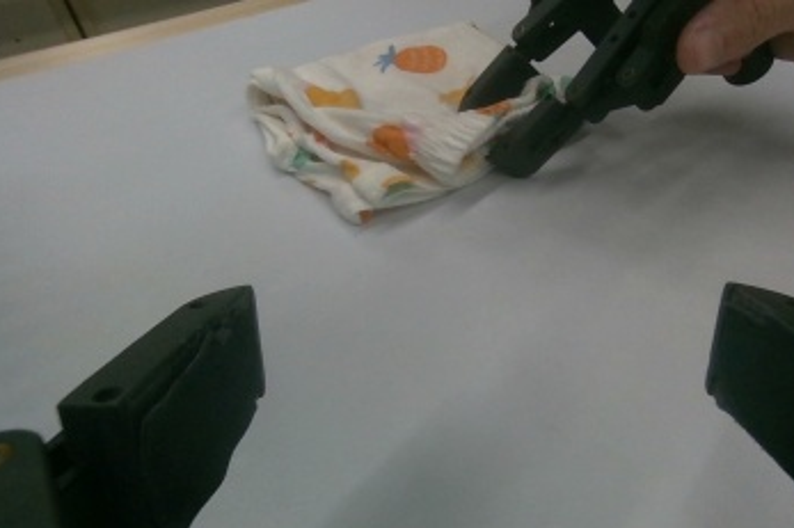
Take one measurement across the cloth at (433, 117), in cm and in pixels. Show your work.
Physical size ≈ 13.9 cm
Opposite edges: (271, 154), (554, 90)
Size in the image = sqrt((554 - 271)^2 + (154 - 90)^2) = 290 px
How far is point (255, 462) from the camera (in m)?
0.140
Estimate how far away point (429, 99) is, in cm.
26.4
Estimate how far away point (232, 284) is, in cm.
18.7
